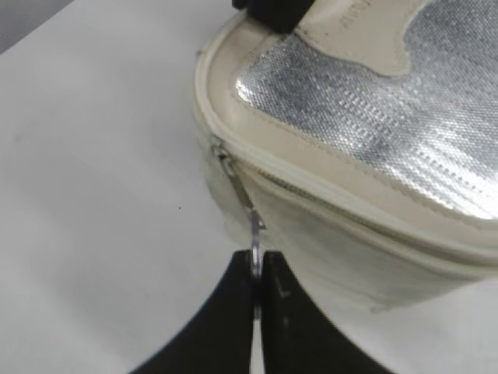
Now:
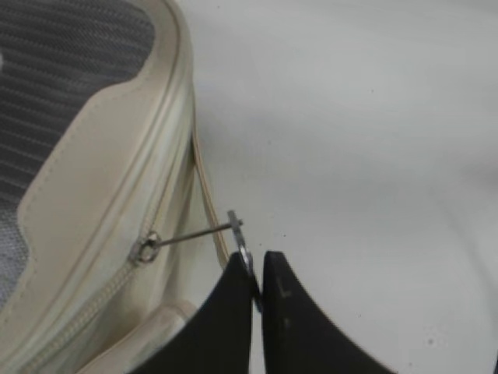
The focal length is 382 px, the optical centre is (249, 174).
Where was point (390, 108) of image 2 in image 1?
out of view
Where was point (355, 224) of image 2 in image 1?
out of view
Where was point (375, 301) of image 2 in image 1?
out of view
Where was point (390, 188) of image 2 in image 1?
out of view
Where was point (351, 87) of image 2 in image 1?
out of view
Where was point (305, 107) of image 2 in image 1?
out of view
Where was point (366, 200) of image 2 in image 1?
out of view
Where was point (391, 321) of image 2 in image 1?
out of view
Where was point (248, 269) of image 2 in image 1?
on the gripper
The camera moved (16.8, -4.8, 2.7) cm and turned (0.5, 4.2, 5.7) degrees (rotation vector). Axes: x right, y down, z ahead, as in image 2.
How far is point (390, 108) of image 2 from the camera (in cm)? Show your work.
In image 1: out of view, so can't triangulate
Depth by eye: about 29.2 cm
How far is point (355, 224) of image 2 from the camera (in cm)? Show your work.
In image 1: out of view, so can't triangulate
Depth by eye: about 25.1 cm
